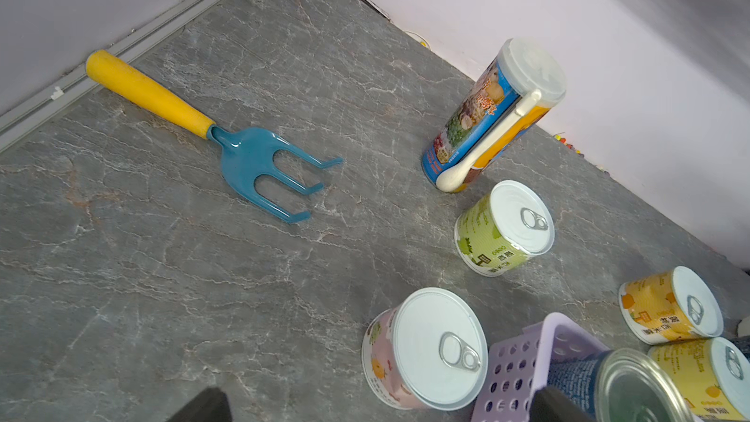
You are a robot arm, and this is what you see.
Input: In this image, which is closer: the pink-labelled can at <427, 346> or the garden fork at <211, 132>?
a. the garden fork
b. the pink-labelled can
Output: b. the pink-labelled can
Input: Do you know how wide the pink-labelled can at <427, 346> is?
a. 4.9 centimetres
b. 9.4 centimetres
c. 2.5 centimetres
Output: b. 9.4 centimetres
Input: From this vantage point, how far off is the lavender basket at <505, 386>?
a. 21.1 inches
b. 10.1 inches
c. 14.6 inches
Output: b. 10.1 inches
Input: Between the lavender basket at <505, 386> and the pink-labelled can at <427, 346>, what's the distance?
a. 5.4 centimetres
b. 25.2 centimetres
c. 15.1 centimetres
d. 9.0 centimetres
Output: d. 9.0 centimetres
